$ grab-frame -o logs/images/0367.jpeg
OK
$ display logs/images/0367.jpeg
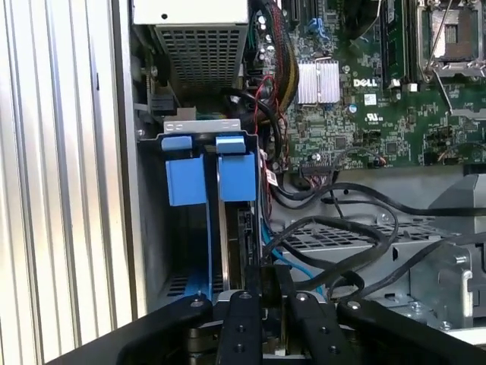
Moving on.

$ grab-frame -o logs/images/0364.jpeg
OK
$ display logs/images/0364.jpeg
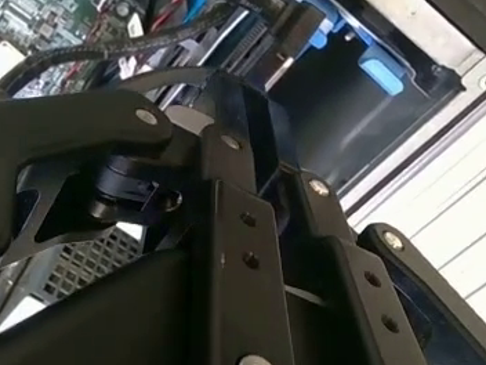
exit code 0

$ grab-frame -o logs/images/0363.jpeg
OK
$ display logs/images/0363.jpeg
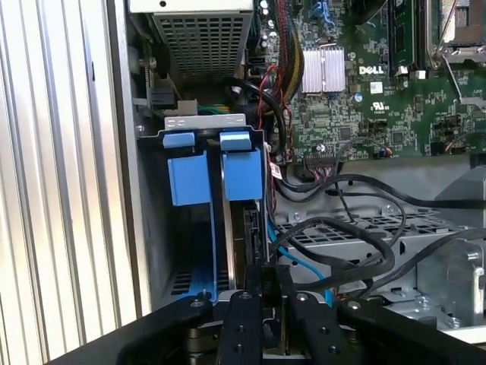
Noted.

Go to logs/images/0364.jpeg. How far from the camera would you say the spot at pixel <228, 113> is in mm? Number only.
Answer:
136
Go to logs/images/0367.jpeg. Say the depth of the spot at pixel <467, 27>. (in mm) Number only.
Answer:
327
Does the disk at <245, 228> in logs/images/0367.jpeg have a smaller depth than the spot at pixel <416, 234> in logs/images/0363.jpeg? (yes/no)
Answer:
Yes
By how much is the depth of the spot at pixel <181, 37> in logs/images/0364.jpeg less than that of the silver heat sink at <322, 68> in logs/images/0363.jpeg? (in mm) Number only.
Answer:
103
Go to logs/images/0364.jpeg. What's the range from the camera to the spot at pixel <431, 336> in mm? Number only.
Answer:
108
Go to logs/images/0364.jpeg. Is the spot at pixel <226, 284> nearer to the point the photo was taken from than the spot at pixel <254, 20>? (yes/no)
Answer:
Yes
